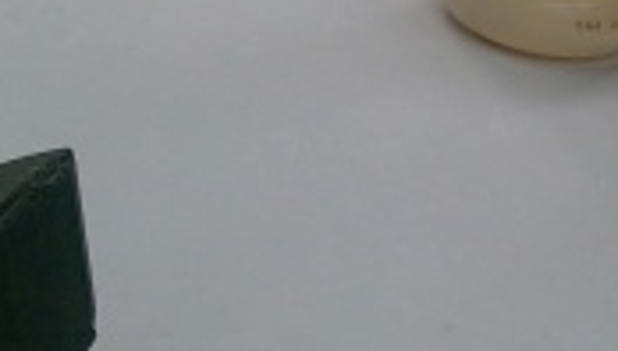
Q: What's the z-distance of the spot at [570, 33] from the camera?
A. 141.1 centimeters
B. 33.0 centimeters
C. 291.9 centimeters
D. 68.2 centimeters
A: B. 33.0 centimeters
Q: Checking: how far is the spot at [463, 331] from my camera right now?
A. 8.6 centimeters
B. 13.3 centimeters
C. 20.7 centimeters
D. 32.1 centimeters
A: C. 20.7 centimeters
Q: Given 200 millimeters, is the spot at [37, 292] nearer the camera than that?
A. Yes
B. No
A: A. Yes
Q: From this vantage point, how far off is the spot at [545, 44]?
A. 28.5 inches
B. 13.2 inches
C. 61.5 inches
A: B. 13.2 inches
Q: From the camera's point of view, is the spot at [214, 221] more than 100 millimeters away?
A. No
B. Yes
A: B. Yes
